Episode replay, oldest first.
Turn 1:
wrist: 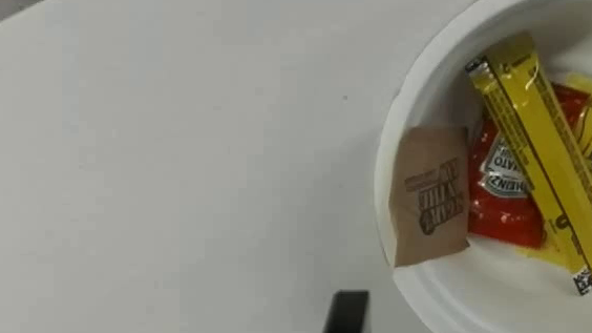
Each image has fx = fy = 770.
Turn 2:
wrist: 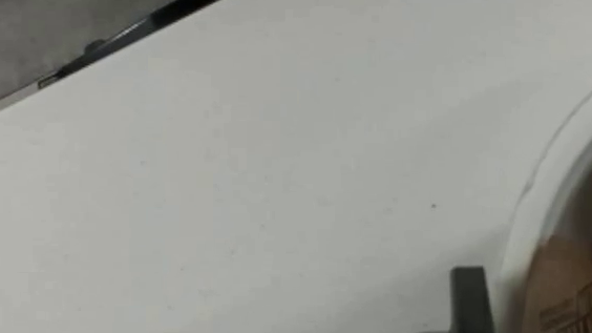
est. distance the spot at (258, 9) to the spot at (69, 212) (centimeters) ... 8.4
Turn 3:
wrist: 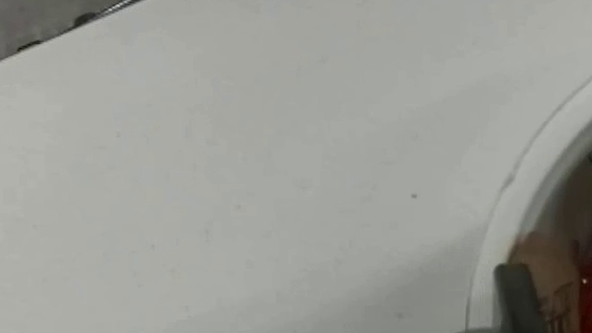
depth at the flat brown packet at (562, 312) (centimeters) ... 19.3
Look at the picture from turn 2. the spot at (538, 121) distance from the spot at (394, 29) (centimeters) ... 5.2
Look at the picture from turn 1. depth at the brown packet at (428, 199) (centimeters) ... 27.6
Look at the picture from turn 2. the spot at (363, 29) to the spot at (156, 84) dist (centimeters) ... 6.4
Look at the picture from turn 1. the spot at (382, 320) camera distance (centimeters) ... 33.8
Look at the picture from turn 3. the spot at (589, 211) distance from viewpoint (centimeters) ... 21.0
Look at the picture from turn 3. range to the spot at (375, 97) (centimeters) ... 23.1
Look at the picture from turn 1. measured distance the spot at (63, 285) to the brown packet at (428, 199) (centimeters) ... 16.9
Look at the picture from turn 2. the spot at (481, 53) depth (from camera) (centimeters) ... 23.0
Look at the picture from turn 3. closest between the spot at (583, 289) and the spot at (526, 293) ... spot at (526, 293)
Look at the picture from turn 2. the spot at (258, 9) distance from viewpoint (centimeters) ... 23.9
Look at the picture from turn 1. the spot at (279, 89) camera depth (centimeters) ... 32.2
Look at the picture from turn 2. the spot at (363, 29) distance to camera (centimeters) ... 23.5
